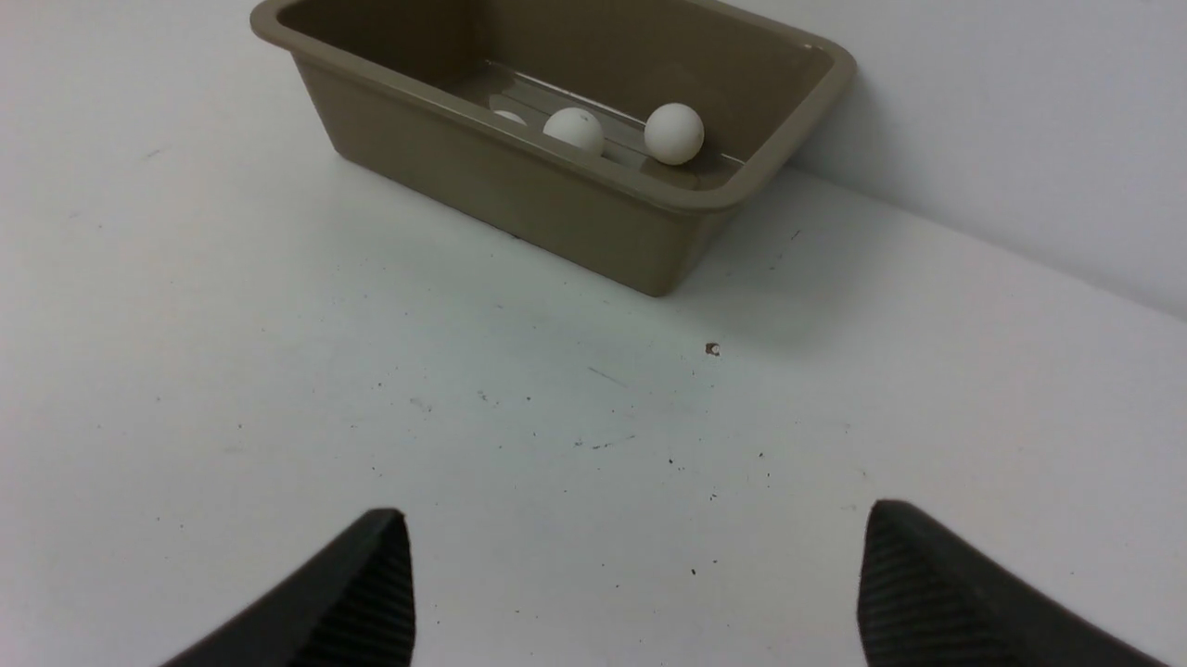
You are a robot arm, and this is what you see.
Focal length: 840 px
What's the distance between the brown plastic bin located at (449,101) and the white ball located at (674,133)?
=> 17.7 cm
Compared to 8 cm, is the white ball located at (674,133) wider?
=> No
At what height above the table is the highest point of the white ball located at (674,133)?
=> 4.0 cm
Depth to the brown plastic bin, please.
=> 42.7 cm
